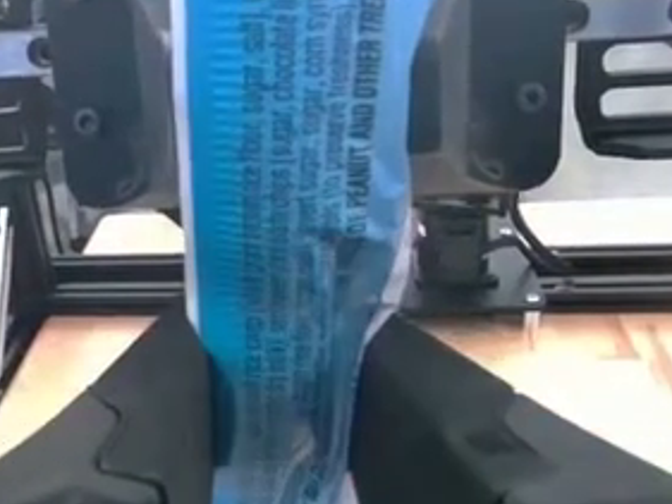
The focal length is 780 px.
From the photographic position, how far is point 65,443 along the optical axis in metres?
0.06

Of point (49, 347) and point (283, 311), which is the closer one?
point (283, 311)

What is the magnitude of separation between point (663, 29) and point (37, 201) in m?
0.57

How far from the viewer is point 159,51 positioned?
0.476 feet

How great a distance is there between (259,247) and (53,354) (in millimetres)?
594

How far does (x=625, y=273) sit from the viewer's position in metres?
0.69

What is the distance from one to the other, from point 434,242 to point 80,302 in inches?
12.25

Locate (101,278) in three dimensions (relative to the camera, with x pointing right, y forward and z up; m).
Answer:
(-0.216, 0.692, -0.024)

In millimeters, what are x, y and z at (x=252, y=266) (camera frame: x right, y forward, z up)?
(-10, 86, -2)

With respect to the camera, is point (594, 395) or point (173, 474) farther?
point (594, 395)

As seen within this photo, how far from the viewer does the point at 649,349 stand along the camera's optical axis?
2.049 ft

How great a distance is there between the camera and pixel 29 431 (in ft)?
1.80

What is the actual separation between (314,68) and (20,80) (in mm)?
114

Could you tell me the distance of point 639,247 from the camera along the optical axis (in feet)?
2.36

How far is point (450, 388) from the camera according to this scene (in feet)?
0.26

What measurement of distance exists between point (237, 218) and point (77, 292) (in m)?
0.63

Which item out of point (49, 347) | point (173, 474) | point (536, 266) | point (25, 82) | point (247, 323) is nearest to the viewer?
point (173, 474)

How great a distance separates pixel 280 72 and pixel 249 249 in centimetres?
2.0

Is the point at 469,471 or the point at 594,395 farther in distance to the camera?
the point at 594,395

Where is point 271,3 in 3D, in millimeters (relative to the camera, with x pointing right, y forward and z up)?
(-6, 74, 24)

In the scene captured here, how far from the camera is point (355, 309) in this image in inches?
3.58

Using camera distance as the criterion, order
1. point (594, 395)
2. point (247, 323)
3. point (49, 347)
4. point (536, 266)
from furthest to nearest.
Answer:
point (536, 266) > point (49, 347) > point (594, 395) > point (247, 323)

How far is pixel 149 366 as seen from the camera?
7.9 cm
